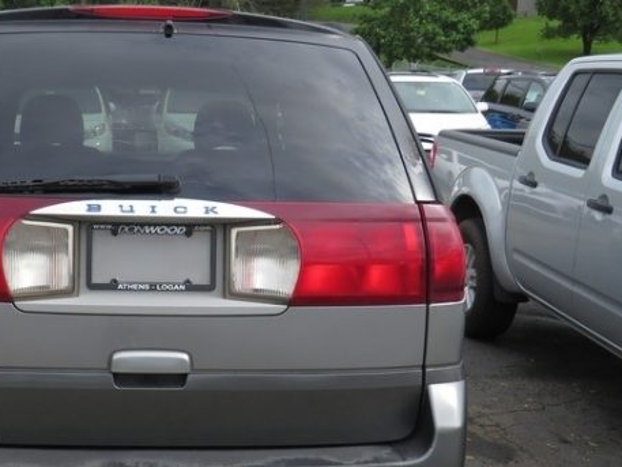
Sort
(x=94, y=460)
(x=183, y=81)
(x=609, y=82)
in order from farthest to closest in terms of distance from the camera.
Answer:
(x=609, y=82) → (x=183, y=81) → (x=94, y=460)

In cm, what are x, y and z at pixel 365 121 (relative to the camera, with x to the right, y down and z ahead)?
(15, -32, 288)

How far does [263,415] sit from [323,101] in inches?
37.1

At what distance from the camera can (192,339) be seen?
2.48 metres

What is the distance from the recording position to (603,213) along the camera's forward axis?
504 cm

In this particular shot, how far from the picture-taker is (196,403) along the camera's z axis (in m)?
2.50

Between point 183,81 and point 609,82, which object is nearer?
point 183,81

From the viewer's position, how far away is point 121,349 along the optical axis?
2.44 meters

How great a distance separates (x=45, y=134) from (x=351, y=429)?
1175mm

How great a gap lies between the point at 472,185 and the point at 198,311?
15.0ft

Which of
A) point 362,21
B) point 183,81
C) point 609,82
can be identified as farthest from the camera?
point 362,21

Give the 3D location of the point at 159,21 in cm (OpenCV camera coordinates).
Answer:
(-47, -65, 298)

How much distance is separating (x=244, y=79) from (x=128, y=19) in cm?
41

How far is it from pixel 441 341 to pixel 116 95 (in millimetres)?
1197

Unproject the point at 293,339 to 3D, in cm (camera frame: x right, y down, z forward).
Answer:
(-5, 28, 254)

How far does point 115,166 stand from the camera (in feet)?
8.48

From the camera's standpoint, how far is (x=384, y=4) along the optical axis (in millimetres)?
46101

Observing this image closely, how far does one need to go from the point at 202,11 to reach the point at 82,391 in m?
1.34

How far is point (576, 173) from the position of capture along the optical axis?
5.43 meters

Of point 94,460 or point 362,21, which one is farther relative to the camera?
point 362,21

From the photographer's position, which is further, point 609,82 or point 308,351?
point 609,82

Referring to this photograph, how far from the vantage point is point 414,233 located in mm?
2684

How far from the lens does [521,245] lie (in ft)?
19.7
